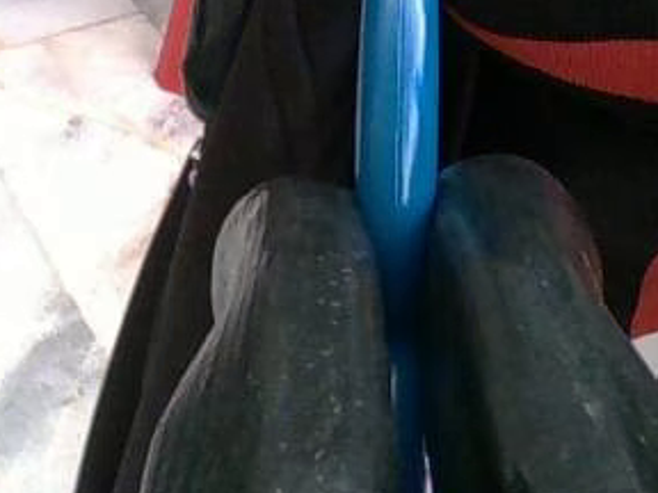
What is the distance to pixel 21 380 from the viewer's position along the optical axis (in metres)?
0.96

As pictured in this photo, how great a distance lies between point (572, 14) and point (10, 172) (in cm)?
106.8

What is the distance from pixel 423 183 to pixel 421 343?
0.02 meters

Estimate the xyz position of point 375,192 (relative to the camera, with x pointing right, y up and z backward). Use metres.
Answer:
(0.005, 0.005, -0.092)

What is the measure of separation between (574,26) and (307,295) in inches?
2.90

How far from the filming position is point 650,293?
0.15m

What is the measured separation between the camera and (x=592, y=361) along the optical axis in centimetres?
6.6

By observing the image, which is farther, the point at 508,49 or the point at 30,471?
the point at 30,471

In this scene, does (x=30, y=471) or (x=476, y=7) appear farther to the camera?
(x=30, y=471)

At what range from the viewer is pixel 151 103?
1.24 m

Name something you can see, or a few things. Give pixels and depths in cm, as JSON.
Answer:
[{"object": "blue bar", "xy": [396, 1], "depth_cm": 9.8}]

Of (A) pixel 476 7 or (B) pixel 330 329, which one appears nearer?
(B) pixel 330 329

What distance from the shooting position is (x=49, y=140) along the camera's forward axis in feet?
3.77

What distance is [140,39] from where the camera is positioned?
1.30m

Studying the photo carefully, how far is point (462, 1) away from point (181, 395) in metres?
0.08

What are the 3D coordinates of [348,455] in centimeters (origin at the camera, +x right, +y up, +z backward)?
(0.1, -1.3, -6.1)

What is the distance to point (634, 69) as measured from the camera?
0.408 ft

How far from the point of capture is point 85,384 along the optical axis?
3.202ft
